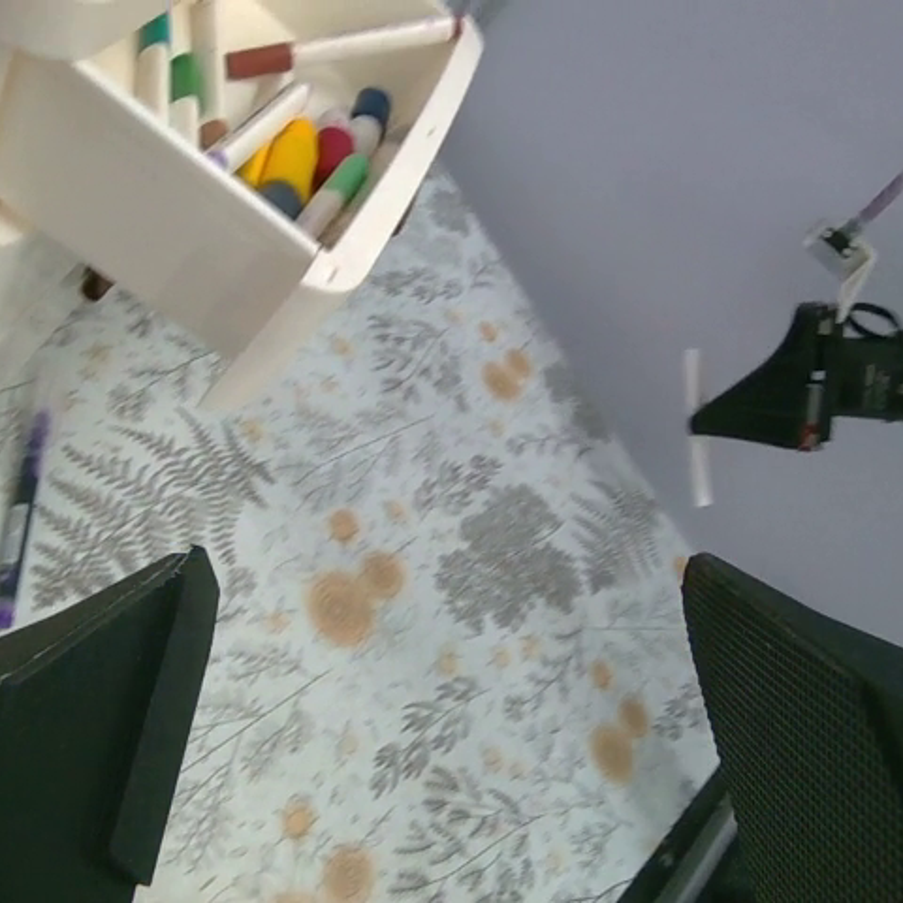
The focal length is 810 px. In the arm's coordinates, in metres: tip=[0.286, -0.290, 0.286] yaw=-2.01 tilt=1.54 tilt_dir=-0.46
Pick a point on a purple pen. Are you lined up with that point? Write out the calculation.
Purple pen: pixel (15, 525)
Spot straight below the gripper: (44, 845)
Gap right in the picture ~ -0.054 m
Gap up in the picture ~ 0.129 m
Picture right, in the arm's axes = (cos(yaw), sin(yaw)) = (cos(-2.01), sin(-2.01)) = (-0.425, -0.905)
Picture up, in the arm's axes = (-sin(yaw), cos(yaw)) = (0.905, -0.425)
Move = gap right * picture right + gap up * picture up = -0.054 * (-0.425, -0.905) + 0.129 * (0.905, -0.425) = (0.140, -0.006) m
Goal = tip + move = (0.286, -0.290) + (0.140, -0.006) = (0.426, -0.296) m
Distance to move = sqrt(0.140**2 + (-0.006)**2) = 0.140 m
Lined up (within 0.02 m)? 0.140 >= 0.02, so no
